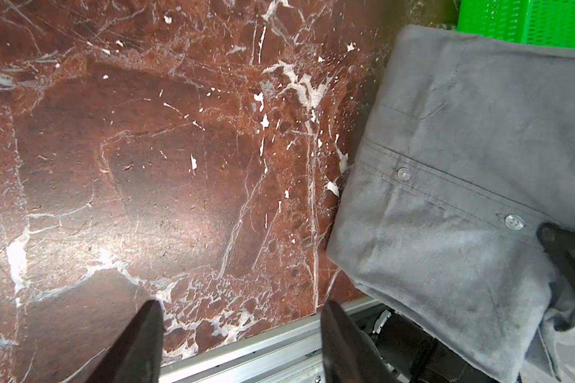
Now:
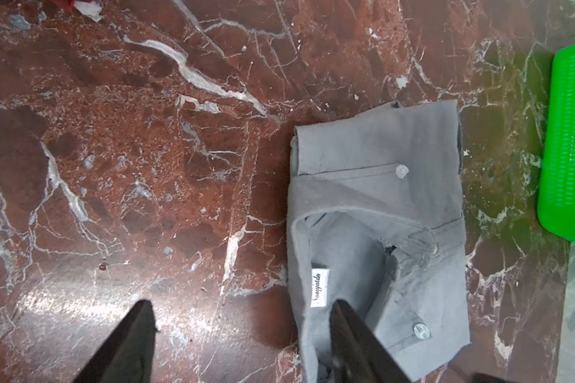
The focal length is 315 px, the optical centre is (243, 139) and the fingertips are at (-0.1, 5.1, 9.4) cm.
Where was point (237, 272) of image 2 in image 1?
[34, 277]
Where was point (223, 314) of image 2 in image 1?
[29, 322]
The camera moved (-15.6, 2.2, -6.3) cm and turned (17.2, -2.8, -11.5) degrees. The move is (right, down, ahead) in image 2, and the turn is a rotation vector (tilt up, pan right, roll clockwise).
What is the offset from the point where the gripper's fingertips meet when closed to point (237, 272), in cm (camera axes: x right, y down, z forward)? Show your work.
Match in image 1: (34, 277)
Lens distortion: small
Corrected for the turn = (34, 277) rotated by (-17.2, 2.8, 11.5) degrees = (-15, 348)
Parallax in x = -15 − 237 = -252 px
Pixels from centre = -15 − 243 = -258 px
Depth = (focal length × move right − pixels from centre × move ahead) / parallax = (315 × (-15.6) − (-258) × (-6.3)) / (-252) = (-4914 − 1625.4) / (-252) = -6539.4 / (-252) = 25.9 cm
Right of the camera ≈ -0.5 cm
Down from the camera ≈ 10.2 cm
Offset = (right, down, depth) − fingertips = (-0.5, 10.2, 25.9) − (-0.1, 5.1, 9.4) = (-0.4, 5.1, 16.5) cm
Between the fingers? no
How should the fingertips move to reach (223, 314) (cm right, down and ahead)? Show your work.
Match in image 1: (29, 322)
Lens distortion: small
Corrected for the turn = (29, 322) rotated by (-17.2, 2.8, 11.5) degrees = (-44, 407)
Parallax in x = -44 − 223 = -267 px
Pixels from centre = -44 − 243 = -287 px
Depth = (focal length × move right − pixels from centre × move ahead) / parallax = (315 × (-15.6) − (-287) × (-6.3)) / (-267) = (-4914 − 1808.1) / (-267) = -6722.1 / (-267) = 25.2 cm
Right of the camera ≈ -1.5 cm
Down from the camera ≈ 13.1 cm
Offset = (right, down, depth) − fingertips = (-1.5, 13.1, 25.2) − (-0.1, 5.1, 9.4) = (-1.4, 8.0, 15.8) cm
Between the fingers? no
